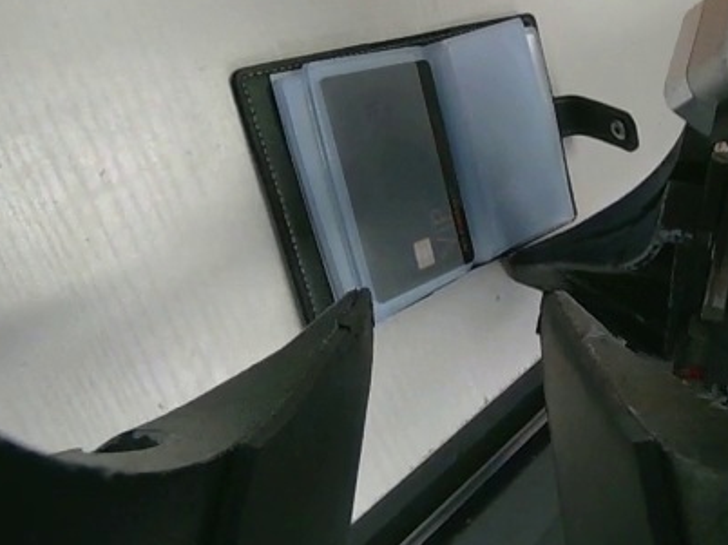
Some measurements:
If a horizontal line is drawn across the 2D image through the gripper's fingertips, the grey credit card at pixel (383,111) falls above it.
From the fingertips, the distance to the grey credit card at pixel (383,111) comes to 0.14 m.
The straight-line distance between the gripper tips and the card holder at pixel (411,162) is 0.14 m.
